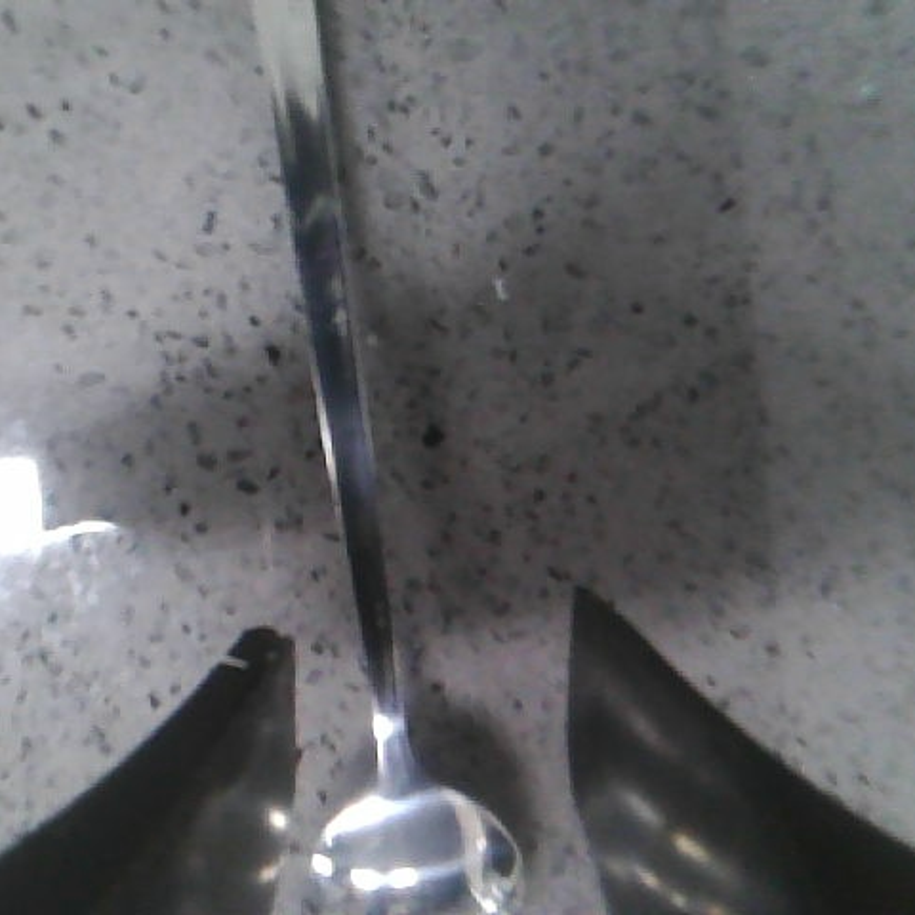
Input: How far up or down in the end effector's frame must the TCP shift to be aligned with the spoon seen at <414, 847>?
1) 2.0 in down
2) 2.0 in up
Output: 1
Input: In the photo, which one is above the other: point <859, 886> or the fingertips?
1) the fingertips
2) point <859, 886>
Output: 1
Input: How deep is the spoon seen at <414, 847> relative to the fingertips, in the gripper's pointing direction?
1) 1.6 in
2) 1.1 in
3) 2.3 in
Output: 2
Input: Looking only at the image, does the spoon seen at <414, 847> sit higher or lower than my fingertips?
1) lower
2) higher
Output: 1
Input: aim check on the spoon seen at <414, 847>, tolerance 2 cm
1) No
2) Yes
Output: 1
